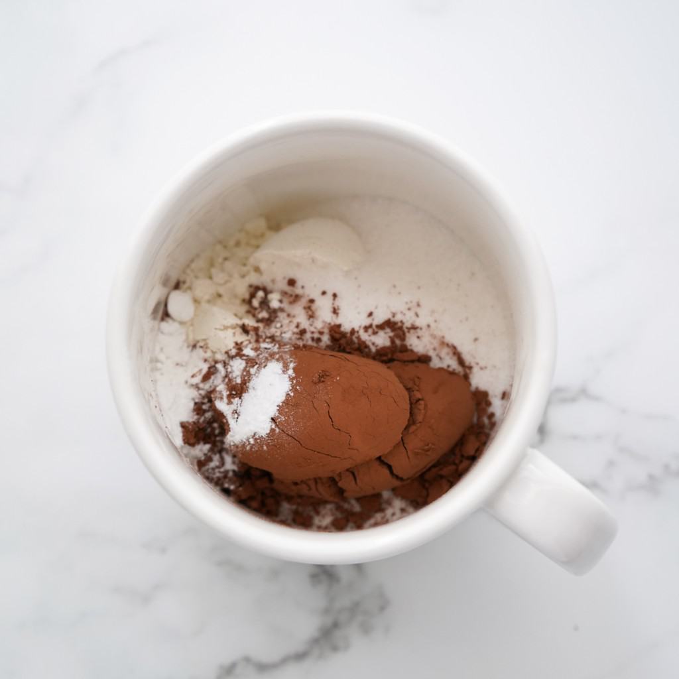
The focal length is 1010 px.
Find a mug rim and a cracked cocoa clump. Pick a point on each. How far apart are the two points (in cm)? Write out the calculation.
Mug rim: pixel (374, 535), depth ≈ 19.8 cm
Cracked cocoa clump: pixel (414, 442), depth ≈ 21.8 cm
Offset in the image plane ≈ 1.9 cm
Depth offset = 21.8 − 19.8 = 2.0 cm
Distance = √(offset in the image plane² + depth offset²) = √(1.9² + 2.0²) = 2.8 cm
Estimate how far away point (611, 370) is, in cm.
24.9
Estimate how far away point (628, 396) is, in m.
0.249
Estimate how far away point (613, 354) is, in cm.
24.9
